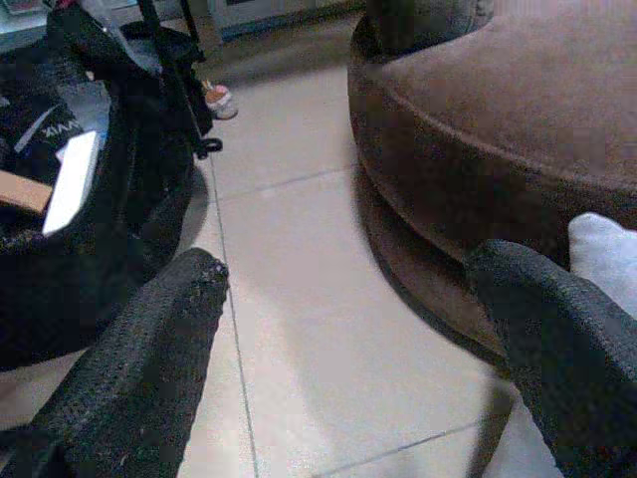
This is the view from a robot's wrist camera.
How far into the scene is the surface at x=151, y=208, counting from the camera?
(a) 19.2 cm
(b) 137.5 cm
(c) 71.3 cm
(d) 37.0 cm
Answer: c
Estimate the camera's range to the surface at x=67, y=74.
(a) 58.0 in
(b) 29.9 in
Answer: b
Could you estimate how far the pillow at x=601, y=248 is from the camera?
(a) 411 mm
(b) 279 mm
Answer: b
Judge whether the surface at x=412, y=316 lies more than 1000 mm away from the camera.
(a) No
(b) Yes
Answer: a
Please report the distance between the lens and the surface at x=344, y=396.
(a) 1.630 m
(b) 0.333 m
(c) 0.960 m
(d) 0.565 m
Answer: d
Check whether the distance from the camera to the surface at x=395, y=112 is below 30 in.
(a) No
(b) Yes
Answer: b
